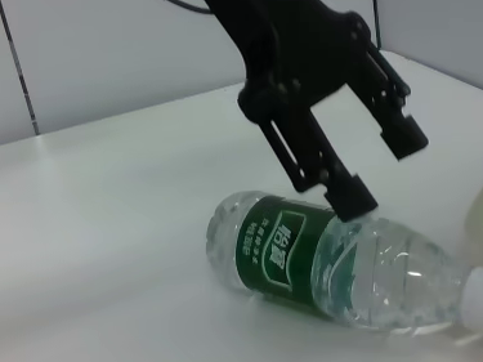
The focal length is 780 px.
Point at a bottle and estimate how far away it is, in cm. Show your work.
Location: (369, 272)
Opposite edges: (348, 325), (371, 218)
Size in pixels = sqrt((371 - 348)^2 + (325 - 218)^2) = 109 px
True size ≈ 5.9 cm
Distance from the camera = focal length * true size / size in pixels = 780 * 5.9 / 109 = 42.2 cm
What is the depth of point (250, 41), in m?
0.349
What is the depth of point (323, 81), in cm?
34.9
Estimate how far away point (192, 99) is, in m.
0.850
